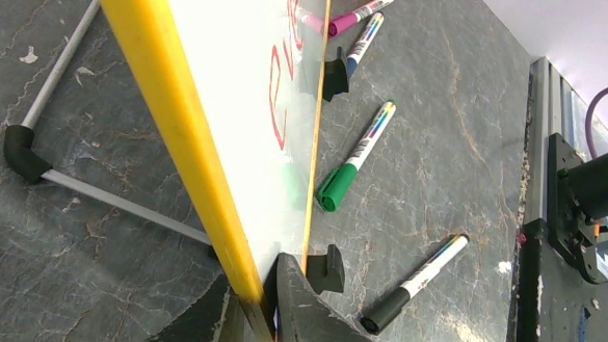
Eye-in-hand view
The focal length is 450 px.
In the photo, does the whiteboard marker at pixel (386, 309) appear to the left of the hand?
no

how much do we shift the wrist sideways to center the fingers on the board at pixel (220, 20)
In mm, please. Roughly is fine.
6 mm left

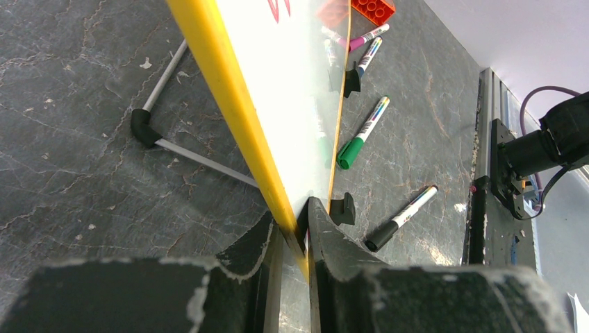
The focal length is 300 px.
In the photo, does the whiteboard marker at pixel (381, 237) appear to the left of the hand?
no

